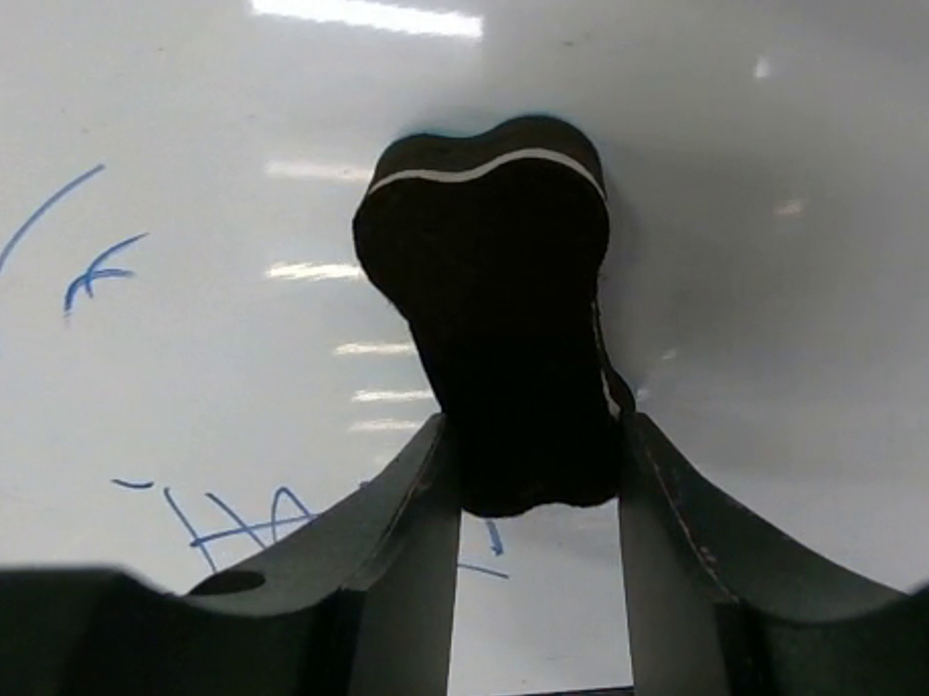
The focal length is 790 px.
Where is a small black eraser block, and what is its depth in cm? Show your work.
Location: (490, 324)
Endpoints: (469, 137), (517, 515)
Apparent size = √((517 - 469)² + (515 - 137)²) = 381 px
True size ≈ 7.1 cm
Distance = focal length × true size / apparent size = 790 × 7.1 / 381 = 14.7 cm
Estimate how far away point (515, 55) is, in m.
0.130
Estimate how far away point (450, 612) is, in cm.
12.5
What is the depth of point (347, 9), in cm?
12.8
